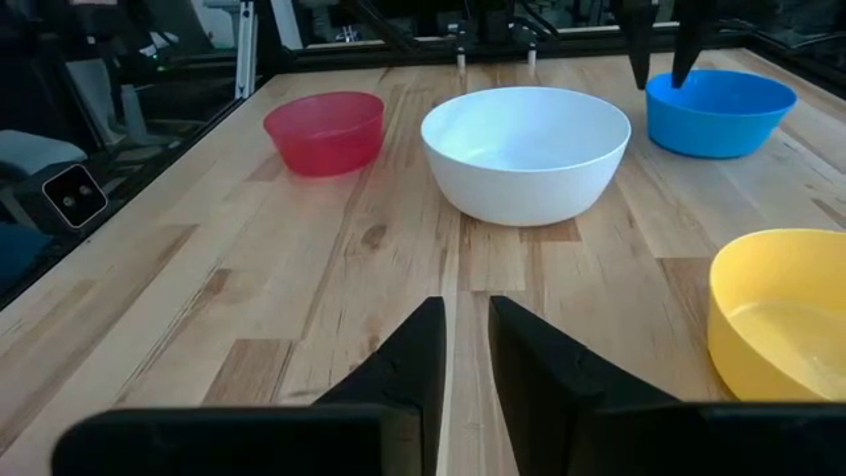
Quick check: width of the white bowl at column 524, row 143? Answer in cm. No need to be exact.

around 14 cm

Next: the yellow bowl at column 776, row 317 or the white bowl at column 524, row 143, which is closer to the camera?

the yellow bowl

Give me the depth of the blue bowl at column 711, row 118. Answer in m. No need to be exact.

around 0.36 m

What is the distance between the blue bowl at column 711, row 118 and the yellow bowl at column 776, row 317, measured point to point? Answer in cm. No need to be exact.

around 19 cm

